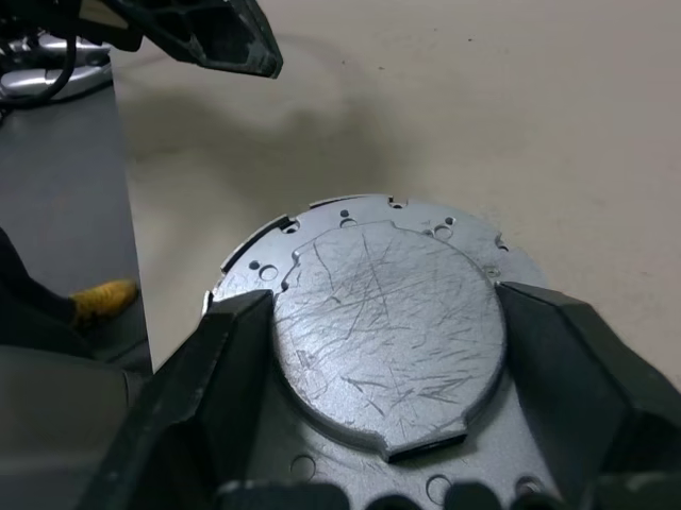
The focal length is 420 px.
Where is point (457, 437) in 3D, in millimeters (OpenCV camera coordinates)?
(23, 35, 79)

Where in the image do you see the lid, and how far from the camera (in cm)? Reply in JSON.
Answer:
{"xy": [382, 329], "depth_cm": 9.3}

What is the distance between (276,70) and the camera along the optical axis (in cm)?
11.6

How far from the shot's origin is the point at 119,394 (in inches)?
11.36

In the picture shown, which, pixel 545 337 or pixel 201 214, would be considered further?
pixel 201 214

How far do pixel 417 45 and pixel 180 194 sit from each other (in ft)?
0.522

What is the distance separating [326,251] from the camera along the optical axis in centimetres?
10.7

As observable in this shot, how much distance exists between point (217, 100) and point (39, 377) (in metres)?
0.200

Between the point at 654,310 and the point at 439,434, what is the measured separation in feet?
0.320

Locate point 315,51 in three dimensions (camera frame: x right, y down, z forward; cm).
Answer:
(-1.3, -12.0, 24.4)

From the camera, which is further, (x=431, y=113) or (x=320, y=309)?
(x=431, y=113)

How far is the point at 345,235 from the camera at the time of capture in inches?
4.34

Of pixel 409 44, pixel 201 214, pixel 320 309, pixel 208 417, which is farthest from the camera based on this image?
pixel 409 44

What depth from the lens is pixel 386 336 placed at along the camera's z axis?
0.303 ft

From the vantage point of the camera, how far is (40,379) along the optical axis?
25.1 centimetres

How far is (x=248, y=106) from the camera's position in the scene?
0.712 ft

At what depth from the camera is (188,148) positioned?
0.202 meters

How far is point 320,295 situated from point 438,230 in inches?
1.53
